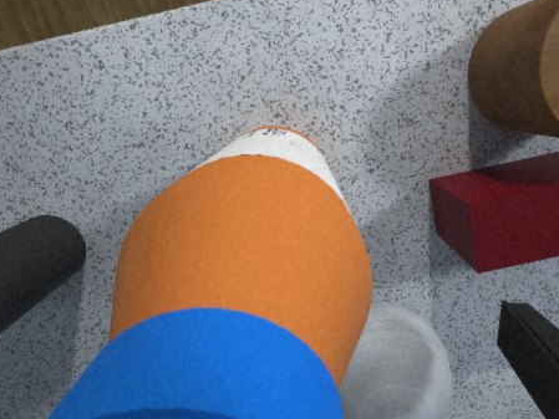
Q: Estimate the distance that separates the spot at pixel (240,190) and the ball located at (395,382).
A: approx 4.3 inches
Q: For this image, determine the depth of the bottle located at (217,371).
A: 1.3 inches, roughly.
Q: Depth order question: does the spot at pixel (330,92) come after the block located at (548,207) going away from the camera? Reply YES or NO.
A: YES
Q: Tell me how far into the scene the spot at pixel (32,4) sits, measured from the camera.
A: The camera is 33.1 inches from the spot at pixel (32,4).
Q: Need depth of the ball located at (395,382) from the camera.
A: I'd say 5.3 inches.
Q: Does the camera see the spot at pixel (157,133) from a shorter distance than the spot at pixel (240,190)? Reply YES or NO.
A: NO
Q: How much distance separates the camera from the spot at pixel (306,27)?
A: The depth is 5.9 inches.
Q: The spot at pixel (62,274) — depth?
A: The depth is 6.6 inches.
